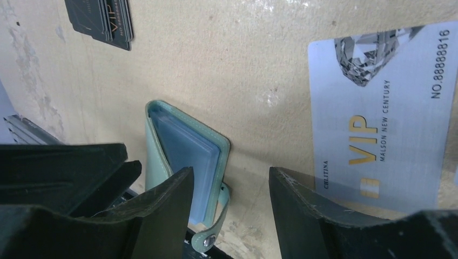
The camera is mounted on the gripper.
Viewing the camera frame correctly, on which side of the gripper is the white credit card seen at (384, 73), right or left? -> right
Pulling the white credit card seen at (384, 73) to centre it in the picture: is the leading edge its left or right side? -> left
